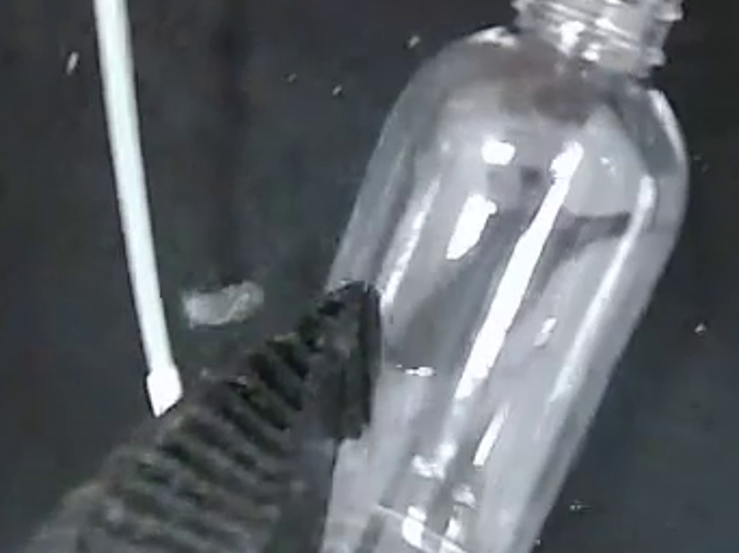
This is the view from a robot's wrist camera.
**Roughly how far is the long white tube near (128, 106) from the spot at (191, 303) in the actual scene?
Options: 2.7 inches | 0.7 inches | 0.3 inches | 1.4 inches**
1.4 inches

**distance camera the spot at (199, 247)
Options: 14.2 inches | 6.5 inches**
6.5 inches

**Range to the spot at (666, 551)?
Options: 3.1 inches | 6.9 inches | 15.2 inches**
6.9 inches

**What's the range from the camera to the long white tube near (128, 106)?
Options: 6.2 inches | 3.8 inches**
6.2 inches

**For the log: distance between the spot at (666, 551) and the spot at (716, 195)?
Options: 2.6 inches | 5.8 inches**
2.6 inches

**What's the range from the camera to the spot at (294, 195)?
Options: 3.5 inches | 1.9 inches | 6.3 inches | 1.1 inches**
6.3 inches

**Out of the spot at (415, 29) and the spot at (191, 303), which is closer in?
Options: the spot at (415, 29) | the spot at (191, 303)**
the spot at (415, 29)

